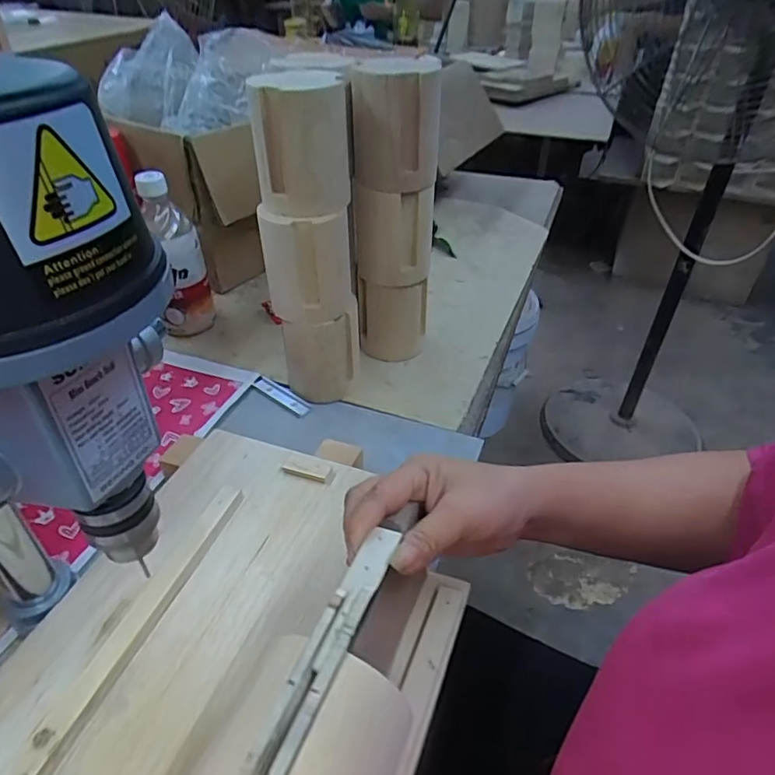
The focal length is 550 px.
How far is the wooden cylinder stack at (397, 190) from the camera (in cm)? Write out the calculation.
Opposite edges: (395, 58), (395, 361)
Physical size ≈ 30.8 cm
Size in pixels = 361 − 58 = 303 px
Depth = focal length × physical size / size in pixels = 550 × 30.8 / 303 = 55.9 cm
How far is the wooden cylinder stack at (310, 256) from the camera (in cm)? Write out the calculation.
Opposite edges: (293, 70), (321, 402)
Physical size ≈ 31.5 cm
Size in pixels = √((321 − 293)² + (402 − 70)²) = 333 px
Depth = focal length × physical size / size in pixels = 550 × 31.5 / 333 = 52.0 cm
